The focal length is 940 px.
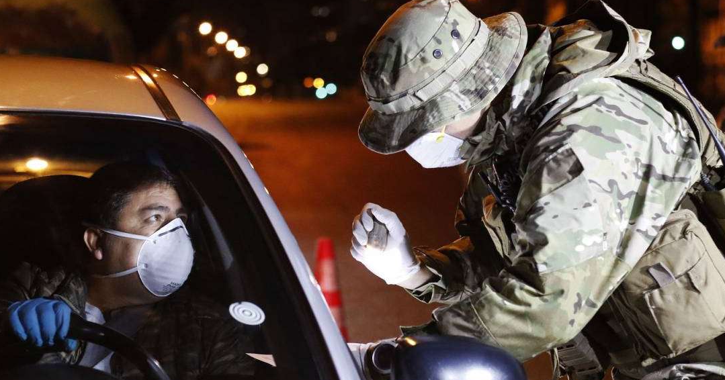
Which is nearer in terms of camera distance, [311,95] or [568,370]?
[568,370]

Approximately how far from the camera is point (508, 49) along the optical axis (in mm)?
2134

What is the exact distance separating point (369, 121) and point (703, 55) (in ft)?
49.0

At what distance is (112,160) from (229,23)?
64542mm

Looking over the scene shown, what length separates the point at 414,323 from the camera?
17.9ft

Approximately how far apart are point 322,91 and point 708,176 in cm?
6156

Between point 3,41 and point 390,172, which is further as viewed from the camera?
point 3,41

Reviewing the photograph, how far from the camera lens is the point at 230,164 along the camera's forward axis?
201 centimetres

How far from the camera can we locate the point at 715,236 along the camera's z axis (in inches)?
84.9

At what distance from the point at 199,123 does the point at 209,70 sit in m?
38.1

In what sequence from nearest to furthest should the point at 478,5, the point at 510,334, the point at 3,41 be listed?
the point at 510,334 → the point at 478,5 → the point at 3,41

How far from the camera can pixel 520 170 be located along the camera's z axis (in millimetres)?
2108

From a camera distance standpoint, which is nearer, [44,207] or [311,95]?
[44,207]

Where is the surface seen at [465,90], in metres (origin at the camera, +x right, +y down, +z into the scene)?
(0.23, -0.22, 2.10)

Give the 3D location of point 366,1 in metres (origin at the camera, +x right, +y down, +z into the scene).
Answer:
(0.32, -15.25, 75.50)

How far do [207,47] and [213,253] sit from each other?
56981 mm

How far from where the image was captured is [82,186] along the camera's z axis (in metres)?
2.22

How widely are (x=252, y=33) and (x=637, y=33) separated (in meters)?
75.8

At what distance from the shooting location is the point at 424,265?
105 inches

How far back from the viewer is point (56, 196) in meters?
2.20

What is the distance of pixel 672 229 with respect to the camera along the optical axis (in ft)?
6.54

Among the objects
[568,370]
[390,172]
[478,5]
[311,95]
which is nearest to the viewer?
[568,370]

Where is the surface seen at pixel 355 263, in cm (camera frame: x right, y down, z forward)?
(-5, 57, 720)
